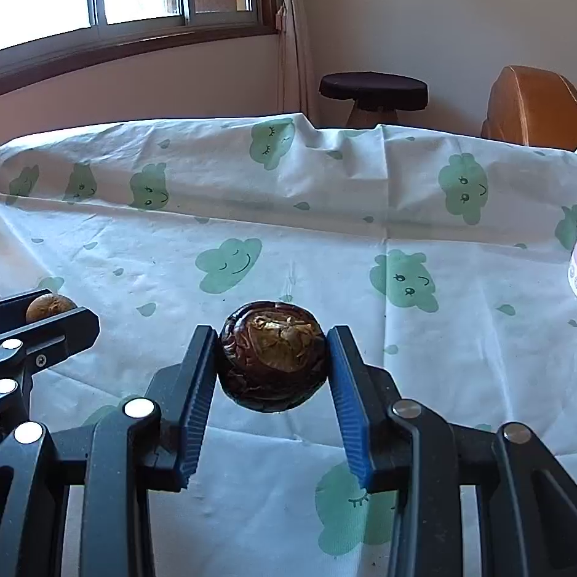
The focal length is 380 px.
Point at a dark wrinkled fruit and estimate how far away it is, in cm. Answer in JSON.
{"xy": [272, 355], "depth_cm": 10.5}
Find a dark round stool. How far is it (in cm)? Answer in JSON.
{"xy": [373, 89], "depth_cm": 173.9}
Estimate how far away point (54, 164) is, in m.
0.386
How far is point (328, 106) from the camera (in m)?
2.257
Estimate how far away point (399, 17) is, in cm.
192.1
